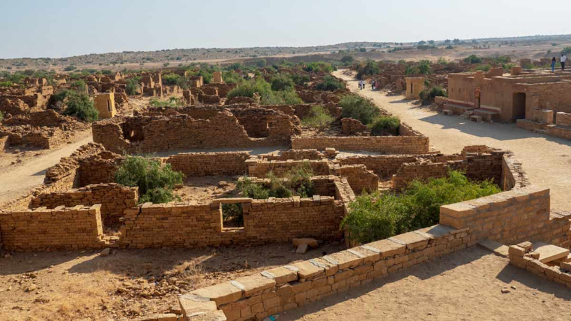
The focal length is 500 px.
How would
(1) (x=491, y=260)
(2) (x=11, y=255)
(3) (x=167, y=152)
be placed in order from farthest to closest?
(3) (x=167, y=152) → (2) (x=11, y=255) → (1) (x=491, y=260)

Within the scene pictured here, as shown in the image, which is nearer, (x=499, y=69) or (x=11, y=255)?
(x=11, y=255)

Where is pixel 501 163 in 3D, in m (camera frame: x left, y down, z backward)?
(-5.36, 0.06, -12.41)

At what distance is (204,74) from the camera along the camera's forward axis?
55.0m

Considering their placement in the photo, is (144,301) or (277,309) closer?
(277,309)

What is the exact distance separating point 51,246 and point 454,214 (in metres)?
7.39

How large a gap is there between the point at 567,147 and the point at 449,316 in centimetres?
1496

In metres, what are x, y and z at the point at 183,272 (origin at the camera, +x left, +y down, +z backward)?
(1.70, 1.88, -8.37)

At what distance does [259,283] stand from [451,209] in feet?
9.54

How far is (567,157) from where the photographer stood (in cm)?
1568

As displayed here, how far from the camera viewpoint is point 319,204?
9.34 metres

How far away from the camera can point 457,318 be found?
202 inches

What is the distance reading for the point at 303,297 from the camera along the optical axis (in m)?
5.37

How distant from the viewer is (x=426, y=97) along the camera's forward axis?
1318 inches

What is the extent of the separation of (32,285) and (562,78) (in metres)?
26.2

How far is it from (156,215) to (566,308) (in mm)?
6728

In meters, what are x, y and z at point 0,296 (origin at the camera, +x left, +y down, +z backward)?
(4.45, 2.13, -7.82)

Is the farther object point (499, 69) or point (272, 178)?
point (499, 69)

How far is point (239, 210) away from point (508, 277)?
567cm

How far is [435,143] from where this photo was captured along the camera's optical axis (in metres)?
19.2

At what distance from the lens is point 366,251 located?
19.2 ft

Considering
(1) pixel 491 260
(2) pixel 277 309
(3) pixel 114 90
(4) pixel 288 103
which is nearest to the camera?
(2) pixel 277 309

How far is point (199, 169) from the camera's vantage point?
1490cm
